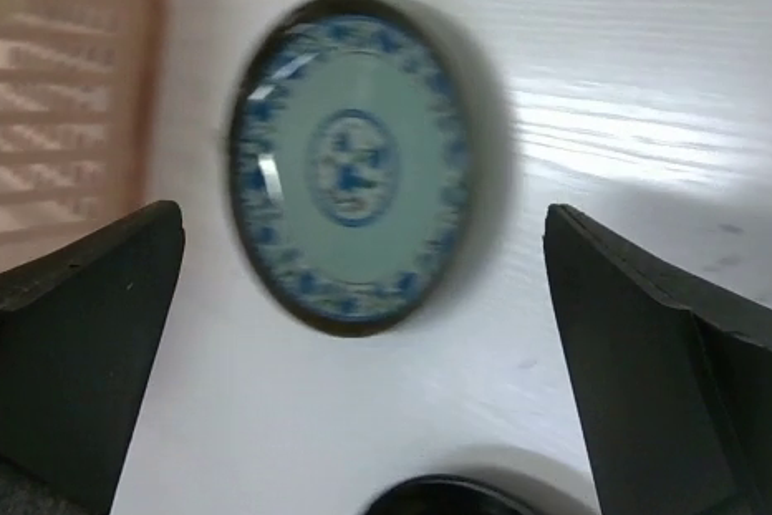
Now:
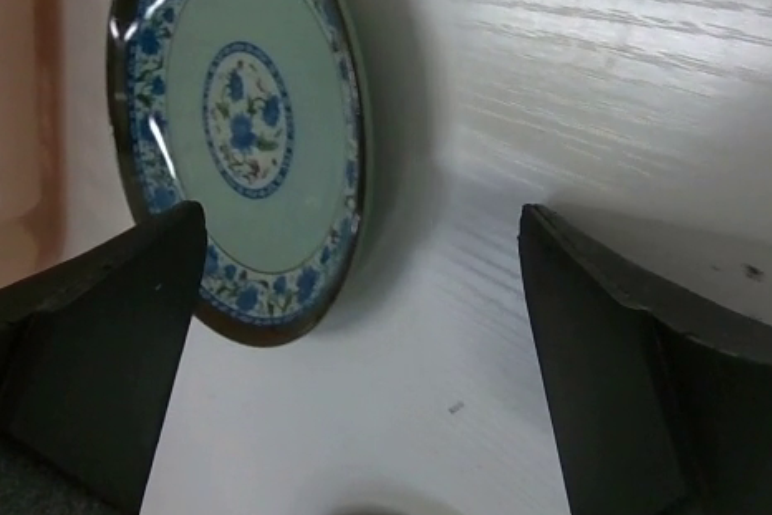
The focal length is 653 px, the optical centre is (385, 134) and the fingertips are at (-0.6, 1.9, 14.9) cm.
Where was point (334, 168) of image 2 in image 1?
[432, 196]
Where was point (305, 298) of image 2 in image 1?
[401, 297]
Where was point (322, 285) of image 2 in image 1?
[417, 286]
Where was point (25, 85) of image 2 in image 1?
[120, 148]
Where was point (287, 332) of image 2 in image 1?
[390, 321]
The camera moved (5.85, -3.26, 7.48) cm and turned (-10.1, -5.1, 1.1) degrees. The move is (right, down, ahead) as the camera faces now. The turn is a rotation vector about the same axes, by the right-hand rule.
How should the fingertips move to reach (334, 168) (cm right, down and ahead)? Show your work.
Match in image 1: (432, 196)
Lens distortion: small
With the camera's turn undone = (432, 196) rotated by (10.1, 5.1, -1.1) degrees = (491, 79)
Disparity in x = 491 − 334 = 157 px
Pixels from centre = 491 − 385 = 106 px
Depth = (focal length × move right − pixels from centre × move ahead) / disparity = (653 × 5.85 − 106 × 7.48) / 157 = (3820.05 − 792.88) / 157 = 3027.17 / 157 = 19.3 cm
Right of the camera = (x − centre x) × depth / focal length = (334 − 385) × 19.3 / 653 = -1.5 cm
Down from the camera = (y − centre y) × depth / focal length = (168 − 134) × 19.3 / 653 = 1.0 cm
From the fingertips = (right, down, depth) − fingertips = (-1.5, 1.0, 19.3) − (-0.6, 1.9, 14.9) = (-0.9, -0.9, 4.4) cm
Between the fingers? no
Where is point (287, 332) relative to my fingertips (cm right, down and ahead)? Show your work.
Match in image 1: (390, 321)
Lens distortion: small
With the camera's turn undone = (390, 321) rotated by (10.1, 5.1, -1.1) degrees = (450, 201)
Disparity in x = 450 − 287 = 163 px
Pixels from centre = 450 − 385 = 65 px
Depth = (focal length × move right − pixels from centre × move ahead) / disparity = (653 × 5.85 − 65 × 7.48) / 163 = (3820.05 − 486.2) / 163 = 3333.85 / 163 = 20.5 cm
Right of the camera = (x − centre x) × depth / focal length = (287 − 385) × 20.5 / 653 = -3.1 cm
Down from the camera = (y − centre y) × depth / focal length = (332 − 134) × 20.5 / 653 = 6.2 cm
From the fingertips = (right, down, depth) − fingertips = (-3.1, 6.2, 20.5) − (-0.6, 1.9, 14.9) = (-2.5, 4.3, 5.6) cm
Between the fingers? no
